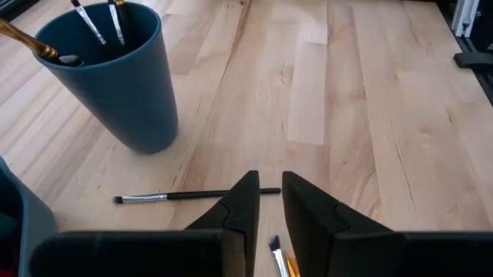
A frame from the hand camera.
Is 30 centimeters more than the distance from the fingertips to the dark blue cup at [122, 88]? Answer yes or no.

yes

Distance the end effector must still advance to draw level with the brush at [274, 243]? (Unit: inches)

2.8 inches

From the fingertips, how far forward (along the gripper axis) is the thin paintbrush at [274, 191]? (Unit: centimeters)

11.1 centimeters

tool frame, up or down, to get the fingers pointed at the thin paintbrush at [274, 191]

down

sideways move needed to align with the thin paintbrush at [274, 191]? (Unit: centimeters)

right: 1.4 centimeters

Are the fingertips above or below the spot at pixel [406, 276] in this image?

above

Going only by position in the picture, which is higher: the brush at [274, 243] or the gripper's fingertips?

the gripper's fingertips

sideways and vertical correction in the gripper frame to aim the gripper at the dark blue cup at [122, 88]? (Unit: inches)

left: 4.0 inches; up: 1.2 inches

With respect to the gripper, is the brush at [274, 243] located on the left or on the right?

right

